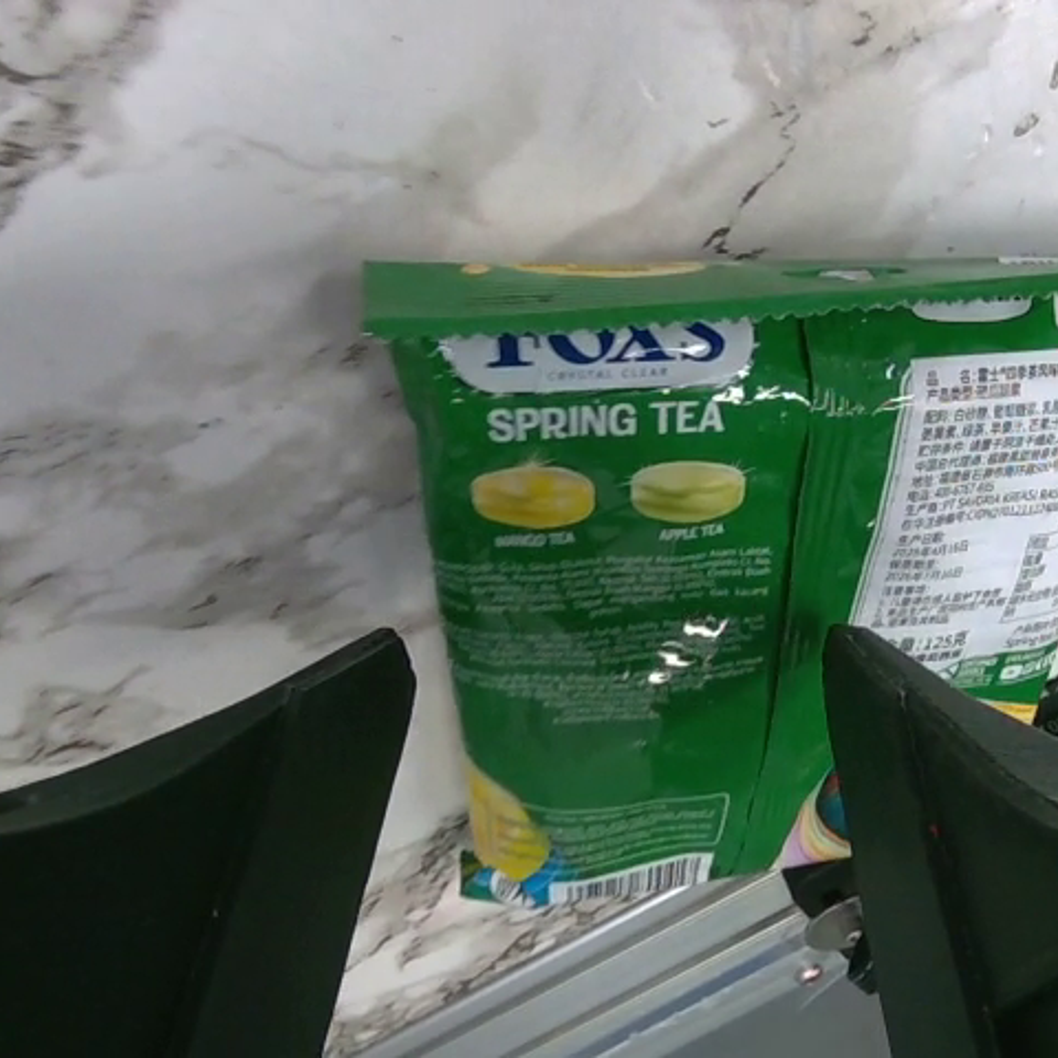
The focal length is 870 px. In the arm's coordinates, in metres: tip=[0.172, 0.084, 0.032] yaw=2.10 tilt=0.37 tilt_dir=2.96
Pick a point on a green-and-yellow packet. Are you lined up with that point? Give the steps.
Green-and-yellow packet: pixel (695, 552)
Spot straight below the gripper: (616, 648)
Offset right in the picture ~ 0.013 m
Offset up in the picture ~ 0.019 m
Picture right, in the arm's axes = (cos(yaw), sin(yaw)) = (cos(2.10), sin(2.10)) = (-0.505, 0.863)
Picture up, in the arm's axes = (-sin(yaw), cos(yaw)) = (-0.863, -0.505)
Move = offset right * picture right + offset up * picture up = 0.013 * (-0.505, 0.863) + 0.019 * (-0.863, -0.505) = (-0.023, 0.002) m
Goal = tip + move = (0.172, 0.084) + (-0.023, 0.002) = (0.149, 0.086) m
Distance to move = sqrt((-0.023)**2 + 0.002**2) = 0.023 m
Lined up (within 0.02 m)? 0.023 >= 0.02, so no
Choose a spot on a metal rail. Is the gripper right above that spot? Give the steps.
Metal rail: pixel (607, 992)
Spot straight below the gripper: (616, 648)
Offset right in the picture ~ 0.000 m
Offset up in the picture ~ -0.171 m
Picture right, in the arm's axes = (cos(yaw), sin(yaw)) = (cos(2.10), sin(2.10)) = (-0.505, 0.863)
Picture up, in the arm's axes = (-sin(yaw), cos(yaw)) = (-0.863, -0.505)
Move = offset right * picture right + offset up * picture up = 0.000 * (-0.505, 0.863) + (-0.171) * (-0.863, -0.505) = (0.148, 0.086) m
Goal = tip + move = (0.172, 0.084) + (0.148, 0.086) = (0.320, 0.170) m
Distance to move = sqrt(0.148**2 + 0.086**2) = 0.171 m
Lined up (within 0.02 m)? 0.171 >= 0.02, so no
